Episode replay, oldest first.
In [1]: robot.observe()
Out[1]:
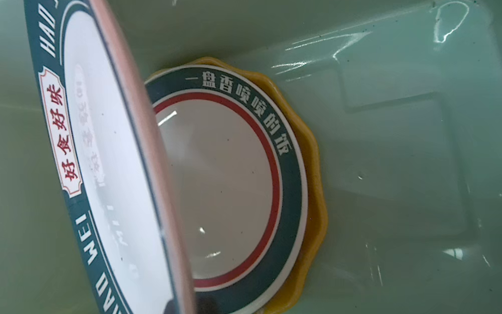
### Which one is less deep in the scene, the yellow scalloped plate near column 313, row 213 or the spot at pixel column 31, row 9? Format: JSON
{"result": "spot at pixel column 31, row 9"}

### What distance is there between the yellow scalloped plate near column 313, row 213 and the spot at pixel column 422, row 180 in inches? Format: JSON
{"result_in": 3}

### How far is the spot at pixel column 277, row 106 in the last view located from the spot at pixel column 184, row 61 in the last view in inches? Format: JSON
{"result_in": 4}

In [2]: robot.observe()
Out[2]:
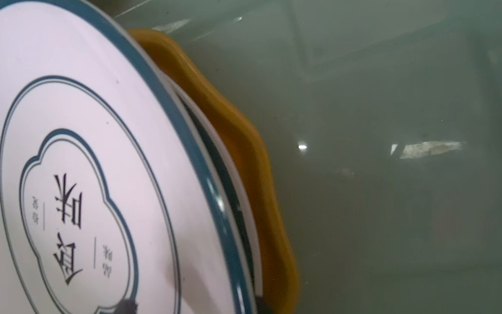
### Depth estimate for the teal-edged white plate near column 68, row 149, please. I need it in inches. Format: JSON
{"result_in": 5}

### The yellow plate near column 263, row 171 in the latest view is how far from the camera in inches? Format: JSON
{"result_in": 5}

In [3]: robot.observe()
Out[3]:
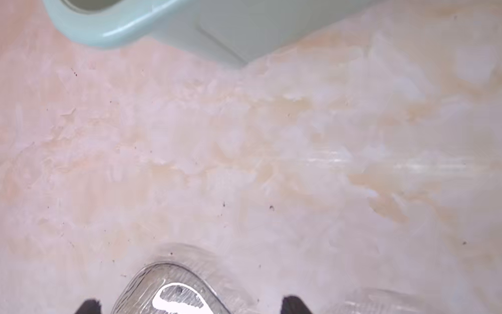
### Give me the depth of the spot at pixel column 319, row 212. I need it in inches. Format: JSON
{"result_in": 12}

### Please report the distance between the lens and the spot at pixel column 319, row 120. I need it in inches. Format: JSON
{"result_in": 12}

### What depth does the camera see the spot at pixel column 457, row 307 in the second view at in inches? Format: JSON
{"result_in": 6}

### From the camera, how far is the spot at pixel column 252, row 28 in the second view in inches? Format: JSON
{"result_in": 6}

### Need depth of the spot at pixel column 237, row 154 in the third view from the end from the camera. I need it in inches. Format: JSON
{"result_in": 10}

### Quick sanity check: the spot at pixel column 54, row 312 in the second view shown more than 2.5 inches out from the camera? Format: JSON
{"result": true}

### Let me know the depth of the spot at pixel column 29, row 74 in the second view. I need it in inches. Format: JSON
{"result_in": 4}

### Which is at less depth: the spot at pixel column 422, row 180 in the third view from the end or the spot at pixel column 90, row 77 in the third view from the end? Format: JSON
{"result": "spot at pixel column 90, row 77 in the third view from the end"}

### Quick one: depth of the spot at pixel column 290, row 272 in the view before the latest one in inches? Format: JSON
{"result_in": 5}

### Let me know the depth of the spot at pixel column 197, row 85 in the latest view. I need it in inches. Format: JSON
{"result_in": 13}

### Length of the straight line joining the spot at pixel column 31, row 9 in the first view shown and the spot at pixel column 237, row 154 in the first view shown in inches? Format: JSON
{"result_in": 6}

